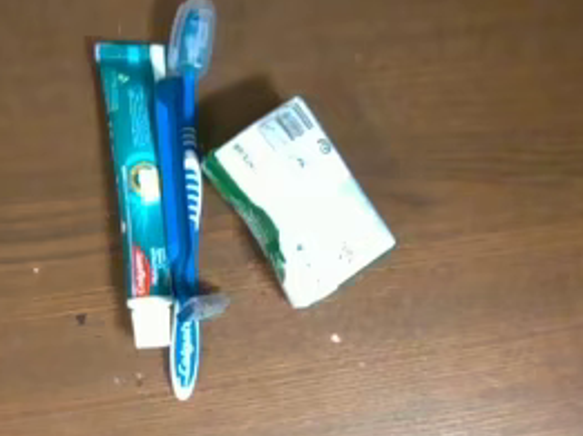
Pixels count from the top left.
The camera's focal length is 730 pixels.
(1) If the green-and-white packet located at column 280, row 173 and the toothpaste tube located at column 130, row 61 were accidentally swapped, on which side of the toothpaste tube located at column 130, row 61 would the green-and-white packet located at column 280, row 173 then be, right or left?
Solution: Left
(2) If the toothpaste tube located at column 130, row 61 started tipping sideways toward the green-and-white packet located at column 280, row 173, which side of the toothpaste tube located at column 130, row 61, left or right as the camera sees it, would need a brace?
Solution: Right
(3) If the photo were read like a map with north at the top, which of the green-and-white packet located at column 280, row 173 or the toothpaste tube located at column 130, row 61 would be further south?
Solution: The green-and-white packet
